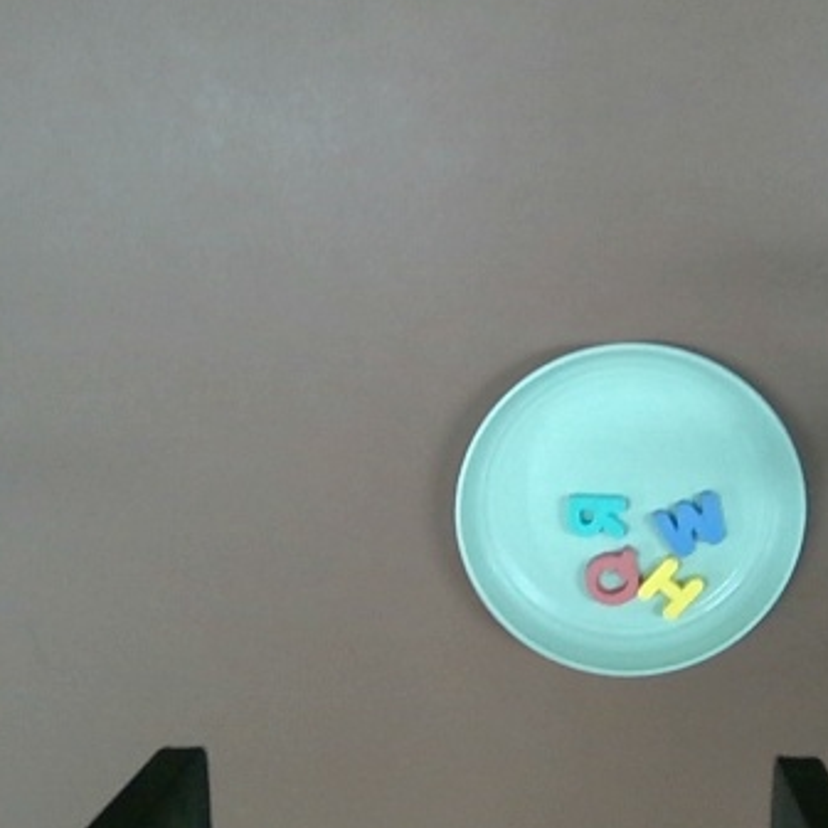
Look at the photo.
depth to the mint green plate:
55.6 centimetres
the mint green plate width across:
19.9 centimetres
